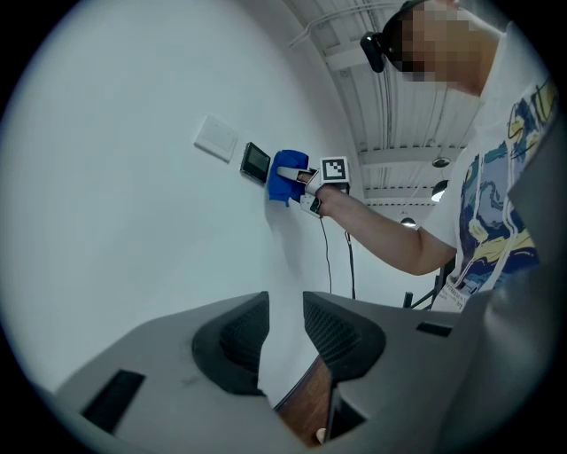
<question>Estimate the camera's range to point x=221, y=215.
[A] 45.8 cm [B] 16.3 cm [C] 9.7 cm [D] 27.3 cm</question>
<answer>[D] 27.3 cm</answer>
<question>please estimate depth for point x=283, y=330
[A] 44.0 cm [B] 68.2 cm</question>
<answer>[A] 44.0 cm</answer>
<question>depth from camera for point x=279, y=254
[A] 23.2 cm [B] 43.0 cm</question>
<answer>[B] 43.0 cm</answer>
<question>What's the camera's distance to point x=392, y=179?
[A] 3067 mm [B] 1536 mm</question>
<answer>[A] 3067 mm</answer>
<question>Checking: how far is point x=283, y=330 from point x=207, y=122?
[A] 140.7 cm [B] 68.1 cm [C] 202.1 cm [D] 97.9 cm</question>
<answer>[B] 68.1 cm</answer>
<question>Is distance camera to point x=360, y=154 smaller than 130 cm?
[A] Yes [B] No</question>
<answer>[B] No</answer>
